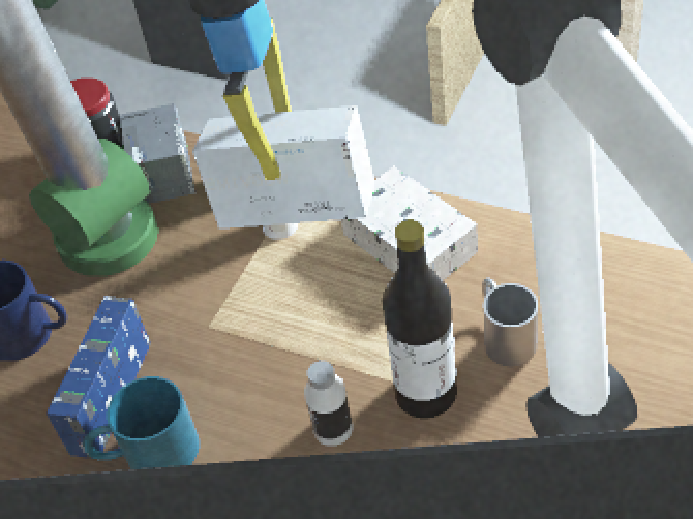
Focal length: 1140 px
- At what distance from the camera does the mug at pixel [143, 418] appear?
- 1.41 meters
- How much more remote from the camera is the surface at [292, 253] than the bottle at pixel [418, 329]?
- 0.33 meters
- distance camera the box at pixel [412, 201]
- 1.53 meters
